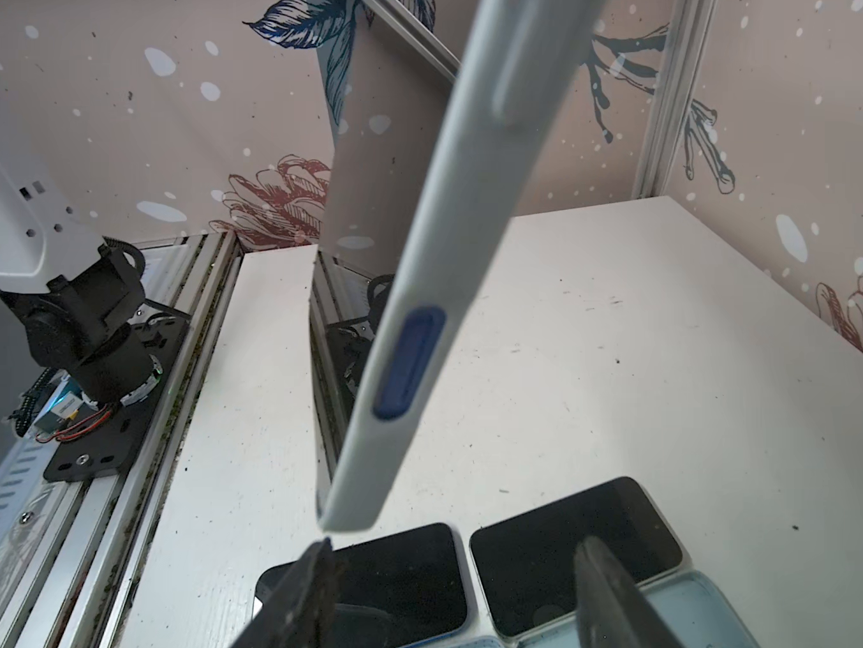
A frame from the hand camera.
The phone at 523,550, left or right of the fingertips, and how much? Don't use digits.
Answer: five centimetres to the right
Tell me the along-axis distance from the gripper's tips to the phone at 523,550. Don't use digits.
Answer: fifteen centimetres
